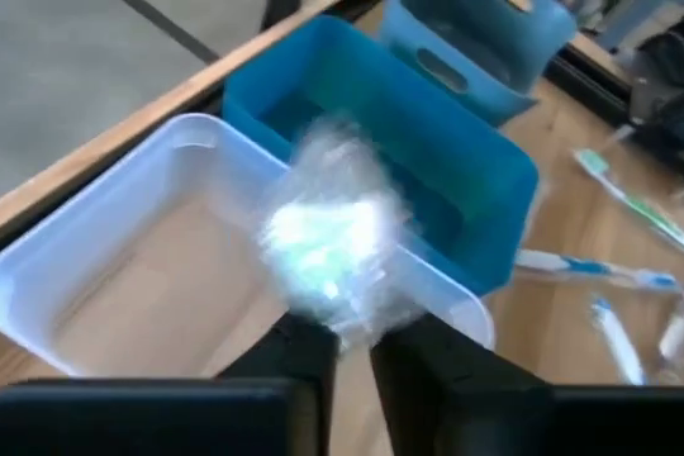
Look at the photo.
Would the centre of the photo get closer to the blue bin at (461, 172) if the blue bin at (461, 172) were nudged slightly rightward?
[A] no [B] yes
[A]
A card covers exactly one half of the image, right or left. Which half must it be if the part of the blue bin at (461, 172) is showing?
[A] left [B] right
[A]
